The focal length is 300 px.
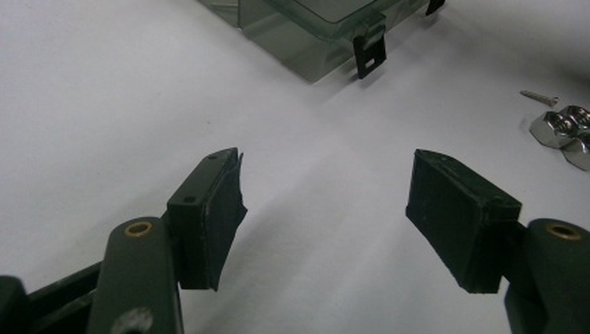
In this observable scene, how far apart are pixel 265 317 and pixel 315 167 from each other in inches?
2.84

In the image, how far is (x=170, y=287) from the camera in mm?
51

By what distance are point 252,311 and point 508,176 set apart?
0.162m

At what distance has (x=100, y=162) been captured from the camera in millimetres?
133

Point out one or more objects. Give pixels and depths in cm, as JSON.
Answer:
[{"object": "loose screw", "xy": [540, 98], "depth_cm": 21.9}]

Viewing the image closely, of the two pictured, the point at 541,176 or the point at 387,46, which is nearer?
the point at 541,176

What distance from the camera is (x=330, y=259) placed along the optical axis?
12.9 centimetres

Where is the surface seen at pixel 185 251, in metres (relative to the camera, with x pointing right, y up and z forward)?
(-0.025, -0.019, 0.069)

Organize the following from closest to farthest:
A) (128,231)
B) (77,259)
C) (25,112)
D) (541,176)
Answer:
(128,231) → (77,259) → (25,112) → (541,176)

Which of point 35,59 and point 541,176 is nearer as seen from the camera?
point 35,59

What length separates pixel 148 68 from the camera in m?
0.167

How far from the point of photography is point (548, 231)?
6.2 cm

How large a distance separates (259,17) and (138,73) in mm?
75

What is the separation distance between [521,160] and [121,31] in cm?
25.4

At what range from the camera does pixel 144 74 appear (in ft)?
0.538

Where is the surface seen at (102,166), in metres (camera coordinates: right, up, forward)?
(-0.085, 0.000, 0.132)

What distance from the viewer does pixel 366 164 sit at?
160 millimetres

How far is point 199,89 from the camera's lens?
16.6 centimetres
